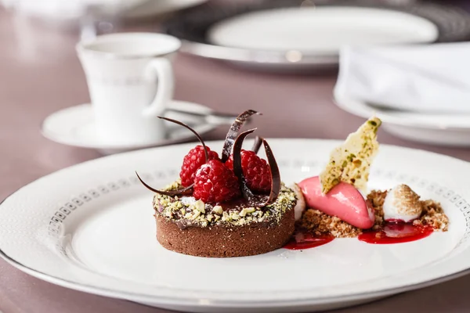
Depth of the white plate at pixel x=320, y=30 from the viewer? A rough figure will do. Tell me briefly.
About 102 cm from the camera.

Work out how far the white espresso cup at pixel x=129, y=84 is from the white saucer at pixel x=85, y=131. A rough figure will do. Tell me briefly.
5 cm

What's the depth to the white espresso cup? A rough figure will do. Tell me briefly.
The camera is 77 cm from the white espresso cup.

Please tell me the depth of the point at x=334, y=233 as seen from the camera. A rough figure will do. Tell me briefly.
Estimated at 64 cm.

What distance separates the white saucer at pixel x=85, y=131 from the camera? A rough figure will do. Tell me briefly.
The camera is 79 cm from the white saucer at pixel x=85, y=131.

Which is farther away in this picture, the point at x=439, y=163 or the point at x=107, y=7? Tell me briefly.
It would be the point at x=107, y=7.

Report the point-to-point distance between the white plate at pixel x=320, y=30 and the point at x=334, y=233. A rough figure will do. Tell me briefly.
About 41 cm.

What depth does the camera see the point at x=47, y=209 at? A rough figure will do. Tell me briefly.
The point at x=47, y=209 sits about 65 cm away.

